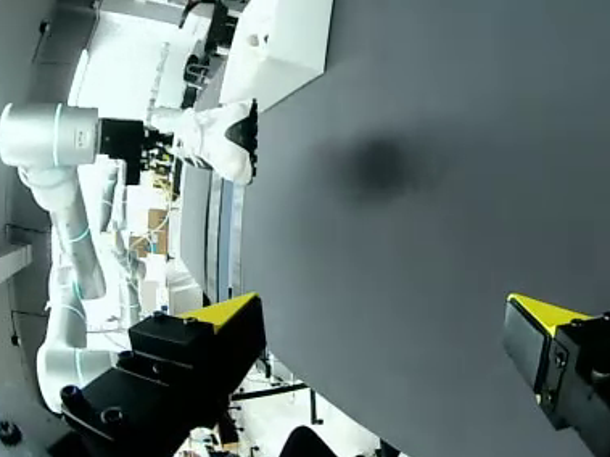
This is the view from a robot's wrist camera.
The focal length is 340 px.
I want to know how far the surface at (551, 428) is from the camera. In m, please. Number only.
0.241
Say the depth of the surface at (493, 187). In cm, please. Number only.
32.4
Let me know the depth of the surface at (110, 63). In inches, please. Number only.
154.5
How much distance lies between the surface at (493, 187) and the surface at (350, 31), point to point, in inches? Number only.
18.1
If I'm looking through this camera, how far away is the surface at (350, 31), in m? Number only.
0.592
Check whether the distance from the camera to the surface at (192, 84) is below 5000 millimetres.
Yes
